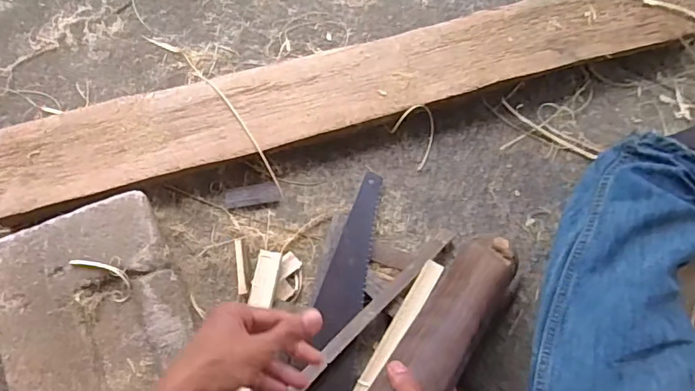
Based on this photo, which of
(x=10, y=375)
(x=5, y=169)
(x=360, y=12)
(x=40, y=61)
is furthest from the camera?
(x=360, y=12)

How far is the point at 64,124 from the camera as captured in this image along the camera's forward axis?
0.65 metres

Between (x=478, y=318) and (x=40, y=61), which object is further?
(x=40, y=61)

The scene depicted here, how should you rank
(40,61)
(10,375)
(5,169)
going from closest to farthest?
(10,375), (5,169), (40,61)

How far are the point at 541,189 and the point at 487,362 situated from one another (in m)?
0.27

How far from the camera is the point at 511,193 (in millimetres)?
779

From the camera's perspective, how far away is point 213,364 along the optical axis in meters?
0.38

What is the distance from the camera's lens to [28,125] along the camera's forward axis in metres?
0.64

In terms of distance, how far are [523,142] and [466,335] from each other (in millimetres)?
366

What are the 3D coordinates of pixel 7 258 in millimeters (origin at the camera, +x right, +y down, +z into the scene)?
(-388, 73, 536)

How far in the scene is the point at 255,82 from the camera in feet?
2.36

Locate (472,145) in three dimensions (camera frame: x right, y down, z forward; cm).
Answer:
(18.0, -7.6, 80.1)

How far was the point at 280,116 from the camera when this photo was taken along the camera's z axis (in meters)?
0.71

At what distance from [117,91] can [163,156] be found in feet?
0.59

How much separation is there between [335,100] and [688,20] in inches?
22.15

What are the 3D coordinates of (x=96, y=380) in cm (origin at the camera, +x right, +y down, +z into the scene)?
(-26.4, 19.5, 51.0)

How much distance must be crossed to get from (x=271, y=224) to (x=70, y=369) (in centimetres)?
30.6

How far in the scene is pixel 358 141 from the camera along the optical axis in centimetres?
77.9

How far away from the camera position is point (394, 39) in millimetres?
788

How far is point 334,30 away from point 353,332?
1.617ft

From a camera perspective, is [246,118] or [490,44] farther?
[490,44]

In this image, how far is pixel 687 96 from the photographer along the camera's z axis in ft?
2.89

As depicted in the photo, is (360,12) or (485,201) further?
(360,12)
